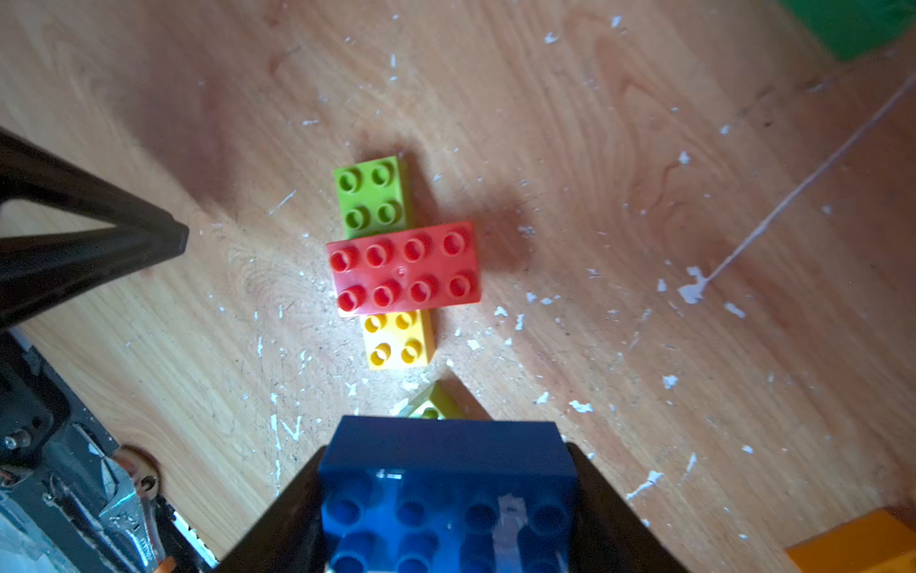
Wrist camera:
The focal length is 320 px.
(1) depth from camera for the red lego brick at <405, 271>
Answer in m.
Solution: It's roughly 0.134 m from the lens.
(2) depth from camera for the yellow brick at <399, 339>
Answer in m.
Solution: It's roughly 0.160 m from the lens.
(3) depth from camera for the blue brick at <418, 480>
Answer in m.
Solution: It's roughly 0.070 m from the lens.
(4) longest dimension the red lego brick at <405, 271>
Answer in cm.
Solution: close to 6.3 cm
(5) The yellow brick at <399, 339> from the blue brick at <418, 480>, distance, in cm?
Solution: It comes to 9.3 cm.
